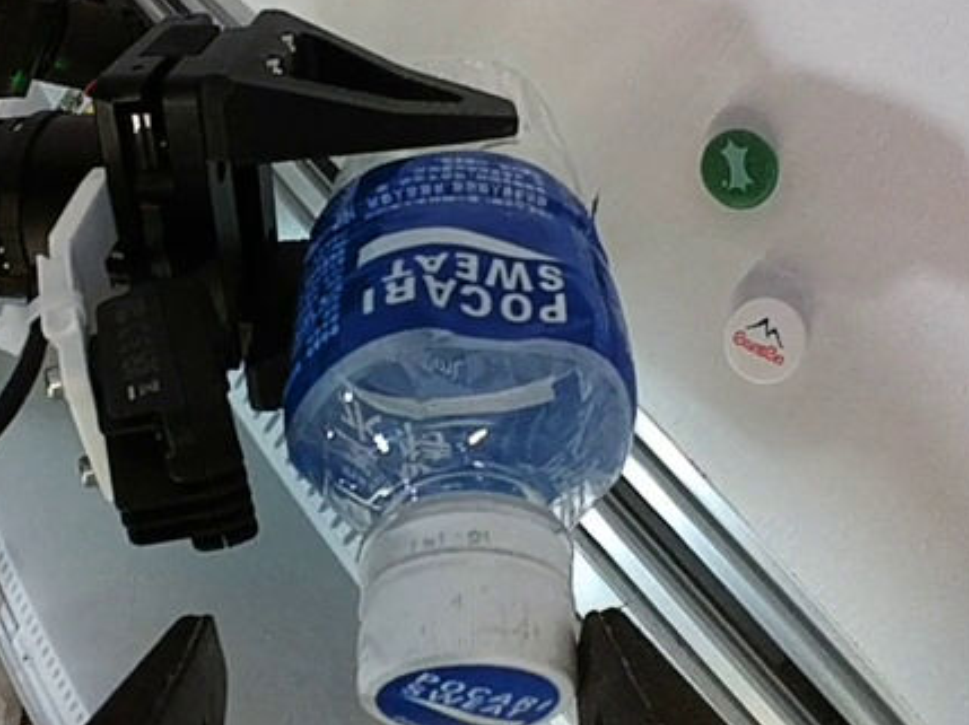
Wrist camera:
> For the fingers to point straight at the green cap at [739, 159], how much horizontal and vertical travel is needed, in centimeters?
right: 13.1 centimeters / up: 0.8 centimeters
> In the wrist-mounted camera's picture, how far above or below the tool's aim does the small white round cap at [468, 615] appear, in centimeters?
up: 1.3 centimeters
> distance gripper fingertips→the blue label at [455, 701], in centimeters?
roughly 1.1 centimeters
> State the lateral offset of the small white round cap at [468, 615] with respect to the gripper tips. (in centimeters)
right: 0.8 centimeters
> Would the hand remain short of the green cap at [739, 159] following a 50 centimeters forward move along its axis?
nope
